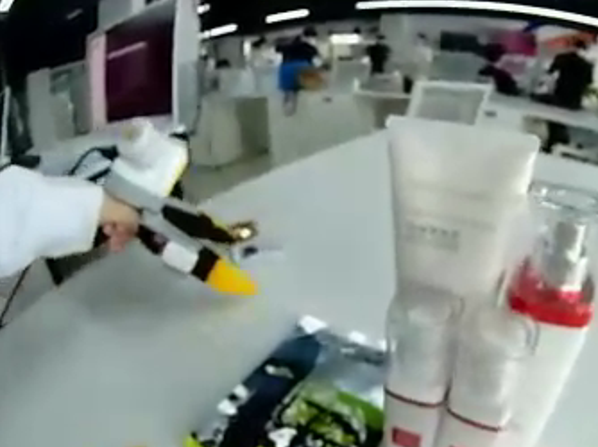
depth reading for the tall white tube @ (457, 238)	0.5 ft
the black-and-green sachet @ (301, 428) camera range	0.7 ft
the point at (226, 122) camera depth	11.5 ft
